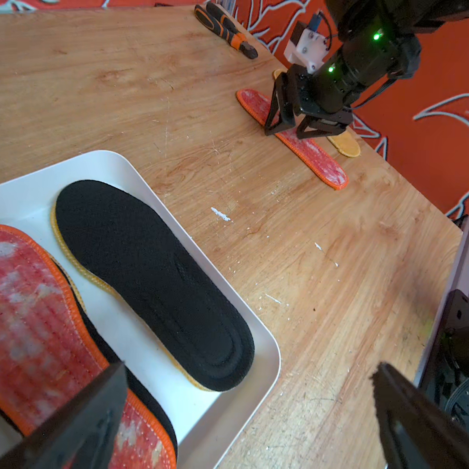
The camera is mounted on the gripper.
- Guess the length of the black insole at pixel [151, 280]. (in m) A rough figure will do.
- I'd guess 0.23 meters.
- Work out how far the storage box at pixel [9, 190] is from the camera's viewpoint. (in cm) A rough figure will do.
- 22 centimeters or so.
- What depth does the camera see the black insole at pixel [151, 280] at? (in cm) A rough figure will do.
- I'd say 24 centimeters.
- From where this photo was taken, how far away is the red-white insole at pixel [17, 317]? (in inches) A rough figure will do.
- The depth is 7 inches.
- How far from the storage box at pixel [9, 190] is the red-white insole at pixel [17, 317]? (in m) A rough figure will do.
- Roughly 0.10 meters in a straight line.
